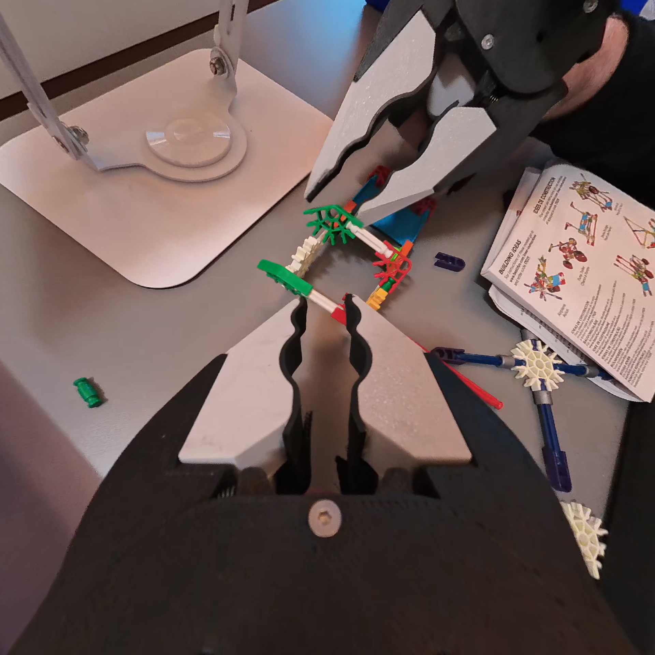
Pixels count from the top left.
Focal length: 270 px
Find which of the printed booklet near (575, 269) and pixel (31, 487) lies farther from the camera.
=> Farther: the printed booklet near (575, 269)
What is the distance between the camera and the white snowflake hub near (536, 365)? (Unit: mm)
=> I'd estimate 199 mm.
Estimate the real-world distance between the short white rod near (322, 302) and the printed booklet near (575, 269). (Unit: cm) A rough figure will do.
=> 21 cm
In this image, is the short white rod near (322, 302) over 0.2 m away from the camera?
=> Nope.
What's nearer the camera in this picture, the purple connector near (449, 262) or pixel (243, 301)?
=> I'd say pixel (243, 301).
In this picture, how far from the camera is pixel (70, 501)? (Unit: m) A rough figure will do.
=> It's 0.14 m away.
